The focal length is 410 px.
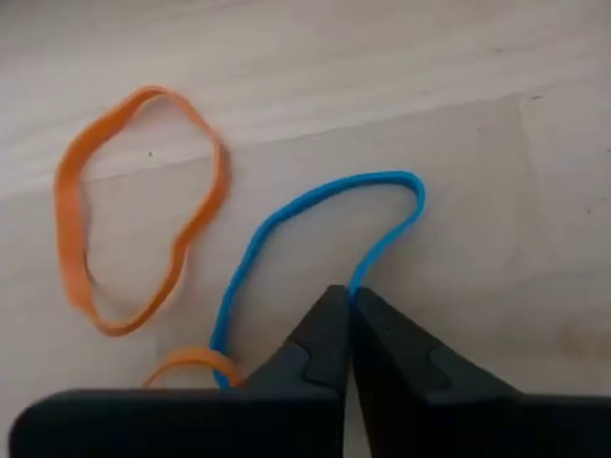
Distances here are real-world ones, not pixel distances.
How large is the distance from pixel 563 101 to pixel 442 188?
39 mm

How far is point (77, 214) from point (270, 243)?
2.25 inches

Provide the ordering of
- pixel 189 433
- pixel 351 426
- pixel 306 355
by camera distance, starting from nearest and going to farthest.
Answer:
pixel 189 433
pixel 306 355
pixel 351 426

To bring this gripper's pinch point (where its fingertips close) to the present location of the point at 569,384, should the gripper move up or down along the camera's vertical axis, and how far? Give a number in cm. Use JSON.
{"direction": "down", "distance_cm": 1.9}

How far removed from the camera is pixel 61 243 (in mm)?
118

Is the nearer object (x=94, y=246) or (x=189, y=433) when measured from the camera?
(x=189, y=433)

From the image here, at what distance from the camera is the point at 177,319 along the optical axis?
11.4 centimetres

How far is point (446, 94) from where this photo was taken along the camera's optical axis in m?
0.11

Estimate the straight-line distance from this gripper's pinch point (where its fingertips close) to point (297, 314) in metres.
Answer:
0.01

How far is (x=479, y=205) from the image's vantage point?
10.6 cm

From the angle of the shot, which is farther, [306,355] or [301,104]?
[301,104]

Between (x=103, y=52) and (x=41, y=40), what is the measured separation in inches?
0.81

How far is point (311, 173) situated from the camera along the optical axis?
112 millimetres

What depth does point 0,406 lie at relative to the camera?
4.67 inches

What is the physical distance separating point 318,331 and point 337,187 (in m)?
0.04

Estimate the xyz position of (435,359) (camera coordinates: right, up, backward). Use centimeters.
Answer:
(2.1, -2.1, -6.7)

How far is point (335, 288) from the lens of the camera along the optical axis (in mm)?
103

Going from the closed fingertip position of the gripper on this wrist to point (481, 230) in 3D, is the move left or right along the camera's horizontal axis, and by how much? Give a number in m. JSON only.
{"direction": "right", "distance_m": 0.033}

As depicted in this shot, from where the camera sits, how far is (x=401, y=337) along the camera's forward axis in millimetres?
75

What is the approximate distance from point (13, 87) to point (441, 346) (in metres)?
0.14

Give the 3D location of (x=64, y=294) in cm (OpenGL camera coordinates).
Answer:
(-6.9, -1.9, -11.8)

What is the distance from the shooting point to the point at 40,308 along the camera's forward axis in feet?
0.39

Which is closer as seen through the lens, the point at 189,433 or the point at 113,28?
the point at 189,433

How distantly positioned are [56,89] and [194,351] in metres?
0.09

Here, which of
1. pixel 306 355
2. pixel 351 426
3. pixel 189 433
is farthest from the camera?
pixel 351 426

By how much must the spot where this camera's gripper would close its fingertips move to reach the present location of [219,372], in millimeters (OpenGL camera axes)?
(-35, -19, -1)

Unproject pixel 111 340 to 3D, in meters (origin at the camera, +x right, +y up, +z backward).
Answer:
(-0.054, -0.031, -0.116)
